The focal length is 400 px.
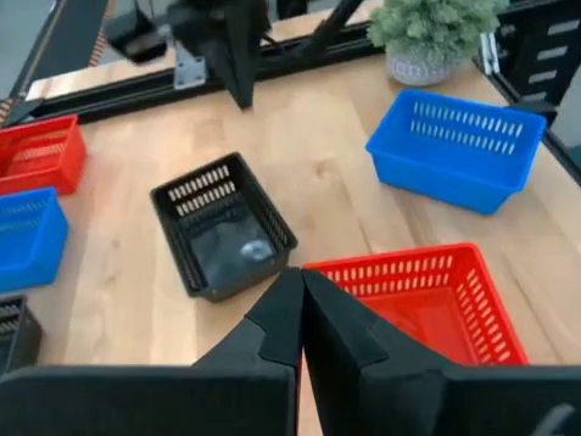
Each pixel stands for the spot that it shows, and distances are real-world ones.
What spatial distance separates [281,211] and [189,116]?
25.2cm

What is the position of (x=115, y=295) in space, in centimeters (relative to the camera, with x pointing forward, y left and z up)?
(42.4, 19.4, -8.6)

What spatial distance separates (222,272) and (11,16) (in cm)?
414.1

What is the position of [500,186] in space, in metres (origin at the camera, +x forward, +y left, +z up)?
(0.374, -0.192, 0.029)

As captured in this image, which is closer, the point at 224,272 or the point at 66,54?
the point at 224,272

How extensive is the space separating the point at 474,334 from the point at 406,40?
35.6 centimetres

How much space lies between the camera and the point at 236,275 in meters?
0.37

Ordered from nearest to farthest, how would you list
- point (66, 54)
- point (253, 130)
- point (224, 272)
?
point (224, 272) → point (253, 130) → point (66, 54)

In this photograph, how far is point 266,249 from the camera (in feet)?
1.42

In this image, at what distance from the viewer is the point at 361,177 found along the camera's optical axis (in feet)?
1.58

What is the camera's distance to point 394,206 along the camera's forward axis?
1.466 feet

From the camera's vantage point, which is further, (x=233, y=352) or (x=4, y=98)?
(x=4, y=98)

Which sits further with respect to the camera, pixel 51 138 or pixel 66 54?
pixel 66 54

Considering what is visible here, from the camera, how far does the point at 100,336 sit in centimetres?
39.6

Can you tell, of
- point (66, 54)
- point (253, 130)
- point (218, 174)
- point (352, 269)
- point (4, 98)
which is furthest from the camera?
point (66, 54)

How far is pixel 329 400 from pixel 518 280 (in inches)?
14.22

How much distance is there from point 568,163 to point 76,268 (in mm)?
577

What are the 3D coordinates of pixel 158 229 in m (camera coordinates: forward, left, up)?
(0.474, 0.161, -0.014)

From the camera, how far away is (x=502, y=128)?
0.45m

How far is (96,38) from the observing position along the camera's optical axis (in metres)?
2.77

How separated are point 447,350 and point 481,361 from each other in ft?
0.09

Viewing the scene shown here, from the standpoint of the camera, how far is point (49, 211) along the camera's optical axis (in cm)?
44.3

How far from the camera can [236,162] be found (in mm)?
460
